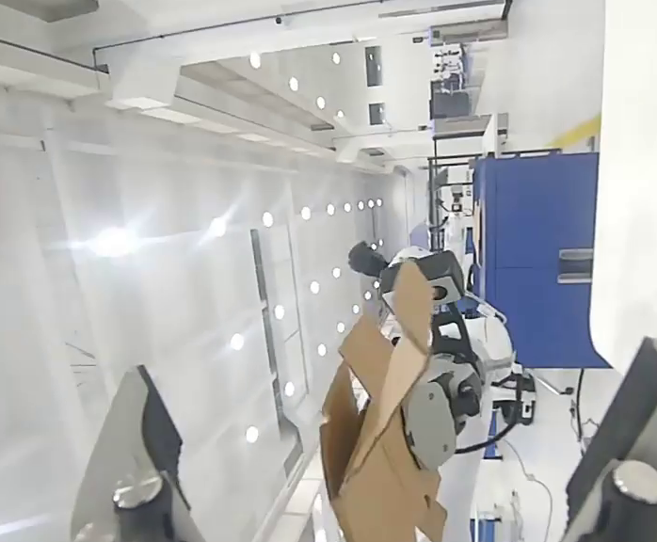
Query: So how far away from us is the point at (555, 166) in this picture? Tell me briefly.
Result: Along the camera's viewing axis, the point at (555, 166) is 1277mm out.
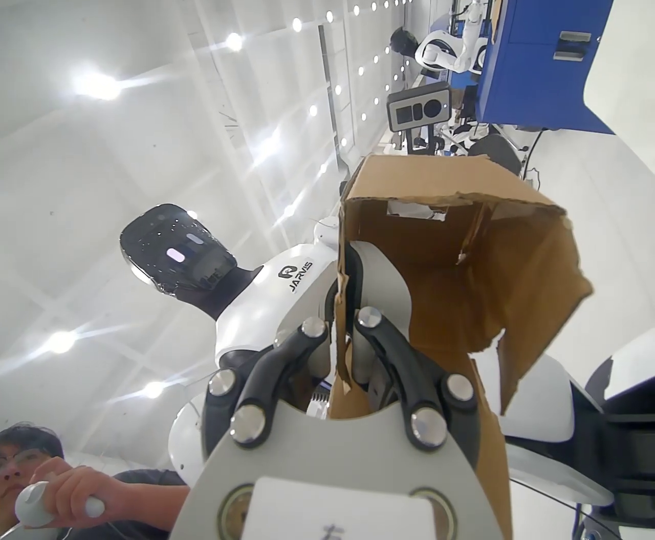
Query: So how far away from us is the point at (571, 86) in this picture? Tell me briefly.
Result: Along the camera's viewing axis, the point at (571, 86) is 932mm out.
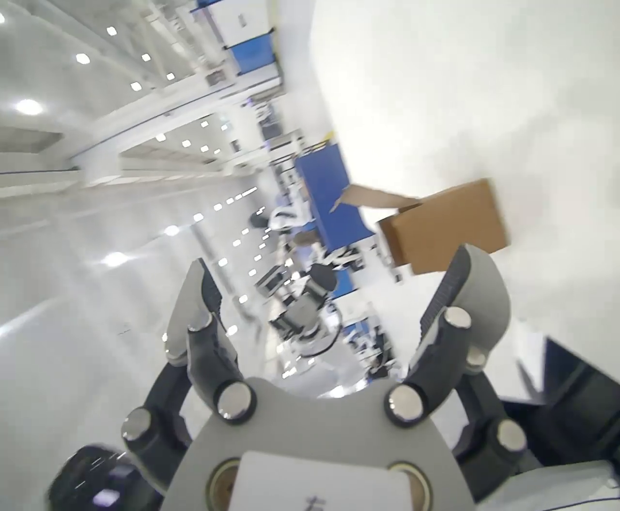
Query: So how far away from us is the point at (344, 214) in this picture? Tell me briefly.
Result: Along the camera's viewing axis, the point at (344, 214) is 1519mm out.
